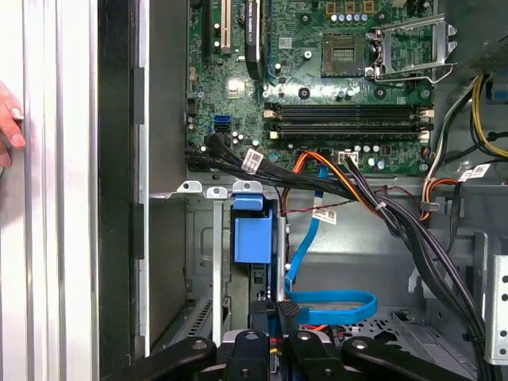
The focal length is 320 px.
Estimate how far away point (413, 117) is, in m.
0.30
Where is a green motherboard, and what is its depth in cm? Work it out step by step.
Location: (314, 87)
Endpoints: (187, 85), (432, 87)
Span in the image = sqrt((432 - 187)^2 + (87 - 85)^2) = 245 px
Actual span ≈ 24.7 cm
Distance = focal length * actual span / span in the image = 320 * 24.7 / 245 = 32.3 cm
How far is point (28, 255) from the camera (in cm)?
36.7
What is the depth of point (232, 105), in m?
0.33
